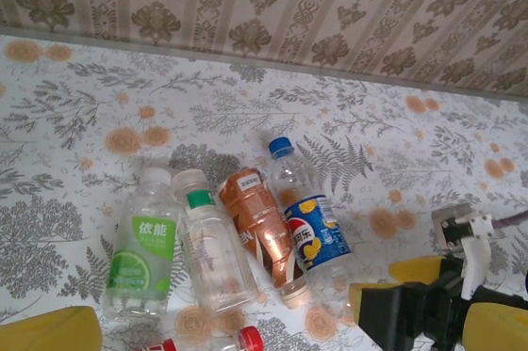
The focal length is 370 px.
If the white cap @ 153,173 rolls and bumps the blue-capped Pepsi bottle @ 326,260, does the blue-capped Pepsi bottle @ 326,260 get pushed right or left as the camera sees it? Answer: Right
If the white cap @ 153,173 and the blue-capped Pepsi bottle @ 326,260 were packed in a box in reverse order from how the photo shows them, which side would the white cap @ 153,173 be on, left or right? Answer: Right
